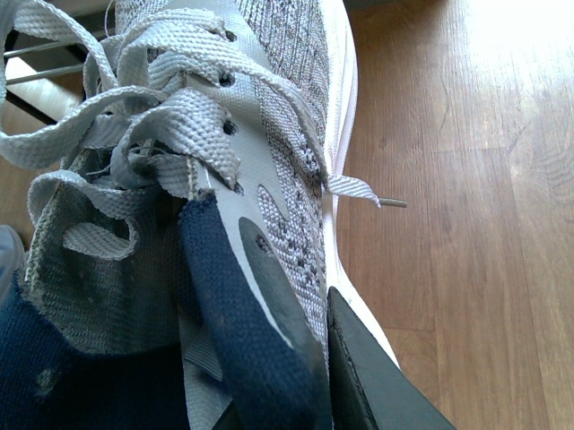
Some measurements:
The z-distance from the camera to the surface at column 224, row 348 is 6.3 cm.
The z-distance from the camera to the surface at column 469, row 37 is 57.2 cm.
The z-distance from the camera to the surface at column 261, row 26 is 11.0 cm.
The z-distance from the camera to the surface at column 320, row 46 is 12.6 cm.
The z-distance from the camera to the surface at column 268, row 238 is 7.5 cm.
The z-distance from the camera to the surface at column 206, row 234 is 6.5 cm.
Measured in 3D, the distance from the surface at column 405, row 235 to the surface at column 320, row 46 is 41.0 cm.
The distance from the surface at column 206, row 234 to the surface at column 268, row 238 is 1.4 cm.
